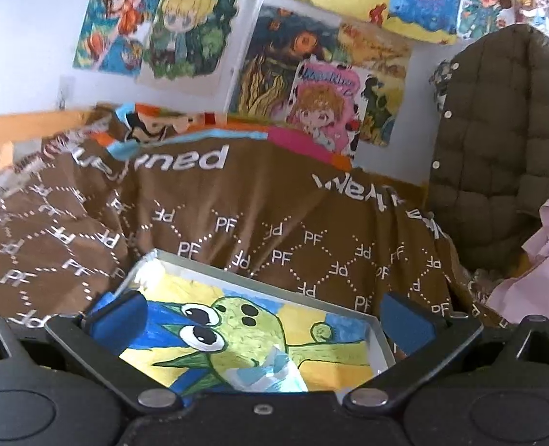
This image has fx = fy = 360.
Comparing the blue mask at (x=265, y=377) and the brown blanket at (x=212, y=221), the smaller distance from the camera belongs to the blue mask.
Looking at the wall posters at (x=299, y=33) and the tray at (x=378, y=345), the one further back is the wall posters.
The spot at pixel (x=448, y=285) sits 64.0 cm from the camera.
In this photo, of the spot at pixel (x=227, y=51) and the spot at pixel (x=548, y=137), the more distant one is the spot at pixel (x=227, y=51).
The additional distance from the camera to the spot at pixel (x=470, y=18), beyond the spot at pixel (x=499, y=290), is 41.6 cm.
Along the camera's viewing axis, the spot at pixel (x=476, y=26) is 102.7 cm out.
